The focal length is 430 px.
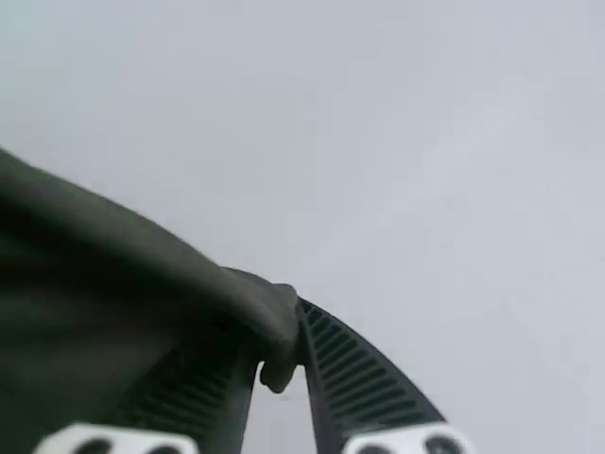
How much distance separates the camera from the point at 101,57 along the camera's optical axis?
1.398 feet

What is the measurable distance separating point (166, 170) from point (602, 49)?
1.583 feet

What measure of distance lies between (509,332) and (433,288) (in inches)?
3.41

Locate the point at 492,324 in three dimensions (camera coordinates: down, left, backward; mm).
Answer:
(106, -203, -454)

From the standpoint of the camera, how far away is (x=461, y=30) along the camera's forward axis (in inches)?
18.01

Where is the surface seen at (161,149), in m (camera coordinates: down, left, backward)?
(-0.081, 0.151, -0.471)

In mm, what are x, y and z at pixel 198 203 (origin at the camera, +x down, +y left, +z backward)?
(-23, 115, -488)

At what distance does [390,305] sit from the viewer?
0.47 meters

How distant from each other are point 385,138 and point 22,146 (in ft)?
1.25

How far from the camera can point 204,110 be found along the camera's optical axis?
46.1 centimetres

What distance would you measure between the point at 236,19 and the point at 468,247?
0.34 meters

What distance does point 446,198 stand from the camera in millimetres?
480

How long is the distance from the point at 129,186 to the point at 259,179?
145mm

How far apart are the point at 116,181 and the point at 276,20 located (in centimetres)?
24.5

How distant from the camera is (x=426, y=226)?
1.589 feet

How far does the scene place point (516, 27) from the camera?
454 millimetres

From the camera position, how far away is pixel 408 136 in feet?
1.58

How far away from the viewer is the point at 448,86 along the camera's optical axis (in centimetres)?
47.1
